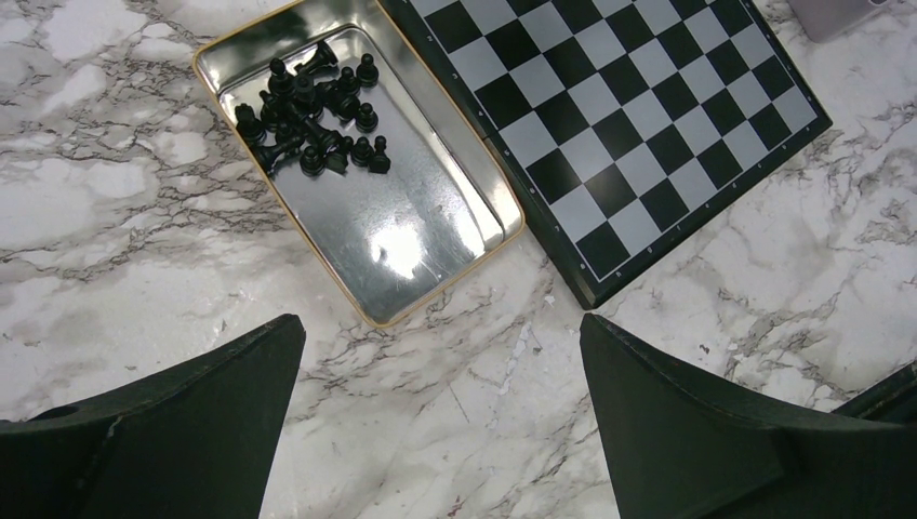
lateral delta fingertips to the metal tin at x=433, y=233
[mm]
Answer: 12 mm to the left.
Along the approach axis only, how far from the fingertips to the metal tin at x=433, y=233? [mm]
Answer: 144 mm.
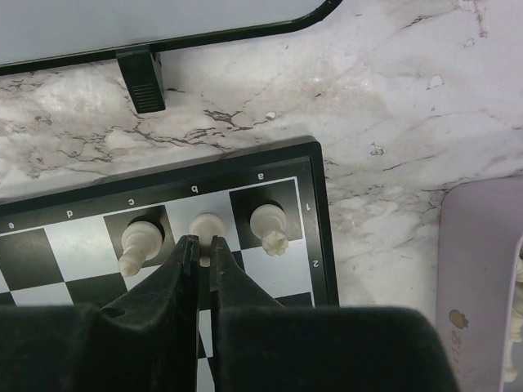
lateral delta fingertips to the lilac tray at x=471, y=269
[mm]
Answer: 127 mm to the right.
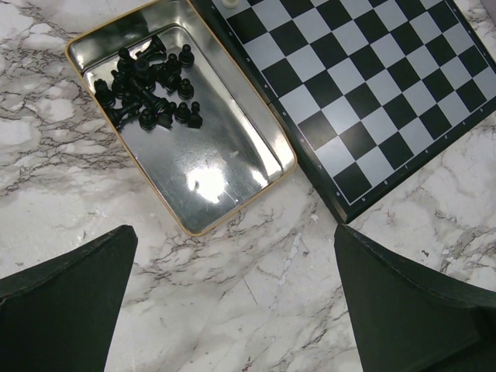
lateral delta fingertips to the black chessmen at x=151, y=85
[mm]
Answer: 85 mm to the left.
